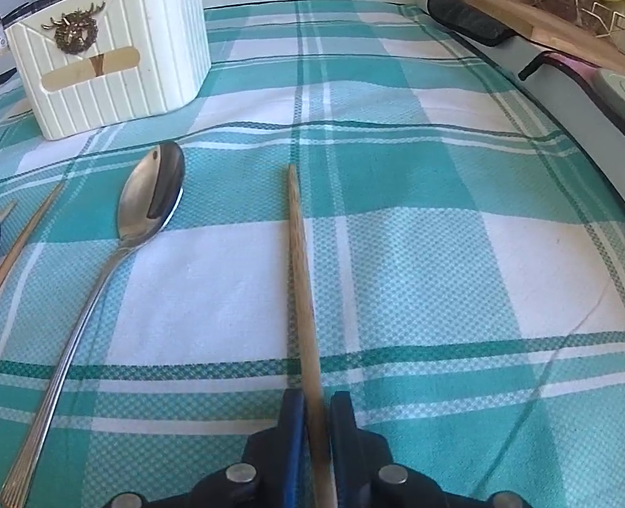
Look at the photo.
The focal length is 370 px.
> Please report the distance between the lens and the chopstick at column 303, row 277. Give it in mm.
157 millimetres.
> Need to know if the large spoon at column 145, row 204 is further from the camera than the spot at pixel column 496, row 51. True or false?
False.
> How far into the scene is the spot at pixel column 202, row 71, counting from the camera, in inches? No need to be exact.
12 inches.
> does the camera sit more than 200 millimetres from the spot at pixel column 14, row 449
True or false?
False.
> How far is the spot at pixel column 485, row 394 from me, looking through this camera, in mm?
121 millimetres.
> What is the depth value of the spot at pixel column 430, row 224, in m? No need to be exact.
0.18 metres.
